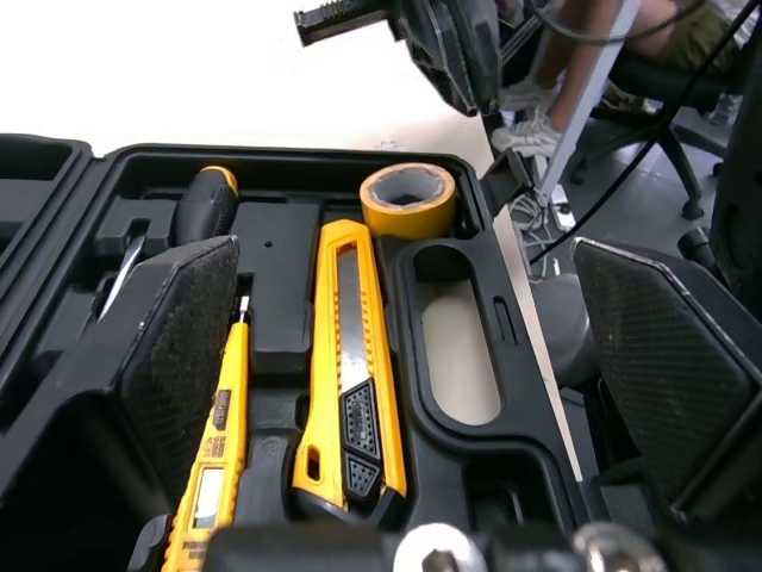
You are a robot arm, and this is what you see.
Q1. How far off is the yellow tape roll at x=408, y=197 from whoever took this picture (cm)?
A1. 23.2 cm

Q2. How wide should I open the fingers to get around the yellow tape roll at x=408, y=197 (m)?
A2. 0.044 m

